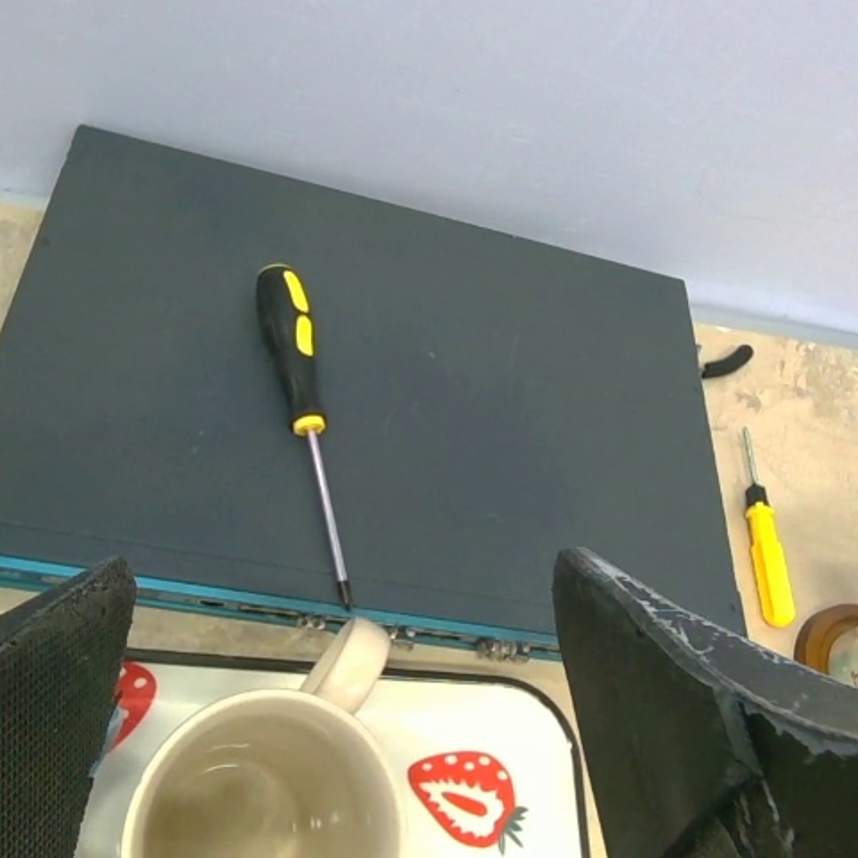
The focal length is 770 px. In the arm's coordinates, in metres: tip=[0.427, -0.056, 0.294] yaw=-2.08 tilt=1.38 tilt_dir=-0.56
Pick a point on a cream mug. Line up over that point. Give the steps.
Cream mug: pixel (269, 785)
Going straight down, the gripper lands at: (244, 717)
Error right in the picture ≈ 0.027 m
Error up in the picture ≈ -0.009 m
Picture right, in the arm's axes = (cos(yaw), sin(yaw)) = (cos(-2.08), sin(-2.08)) = (-0.487, -0.873)
Picture up, in the arm's axes = (-sin(yaw), cos(yaw)) = (0.873, -0.487)
Move = error right * picture right + error up * picture up = 0.027 * (-0.487, -0.873) + (-0.009) * (0.873, -0.487) = (-0.021, -0.019) m
Goal = tip + move = (0.427, -0.056) + (-0.021, -0.019) = (0.406, -0.075) m
Distance to move = sqrt((-0.021)^2 + (-0.019)^2) = 0.028 m
Lined up before the move (within 0.02 m)? 0.028 >= 0.02, so no
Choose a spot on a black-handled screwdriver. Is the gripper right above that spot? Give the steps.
Black-handled screwdriver: pixel (285, 317)
Going straight down, the gripper lands at: (244, 717)
Error right in the picture ≈ 0.007 m
Error up in the picture ≈ 0.224 m
Picture right, in the arm's axes = (cos(yaw), sin(yaw)) = (cos(-2.08), sin(-2.08)) = (-0.487, -0.873)
Picture up, in the arm's axes = (-sin(yaw), cos(yaw)) = (0.873, -0.487)
Move = error right * picture right + error up * picture up = 0.007 * (-0.487, -0.873) + 0.224 * (0.873, -0.487) = (0.192, -0.115) m
Goal = tip + move = (0.427, -0.056) + (0.192, -0.115) = (0.619, -0.171) m
Distance to move = sqrt(0.192^2 + (-0.115)^2) = 0.224 m
Lined up (within 0.02 m)? 0.224 >= 0.02, so no
